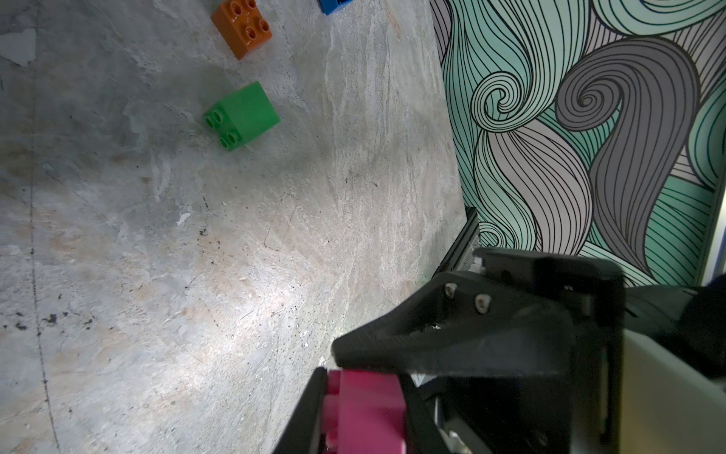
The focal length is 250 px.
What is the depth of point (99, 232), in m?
0.160
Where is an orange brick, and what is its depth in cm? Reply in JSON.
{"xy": [243, 27], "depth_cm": 21.0}
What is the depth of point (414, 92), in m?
0.450
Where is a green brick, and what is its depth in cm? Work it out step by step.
Location: (240, 117)
Edge pixels: (216, 132), (268, 100)
Size in pixels = √((268 − 216)² + (132 − 100)²) = 61 px
Physical size ≈ 4.8 cm
Distance = focal length × physical size ÷ size in pixels = 250 × 4.8 ÷ 61 = 19.7 cm
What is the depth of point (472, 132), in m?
0.595
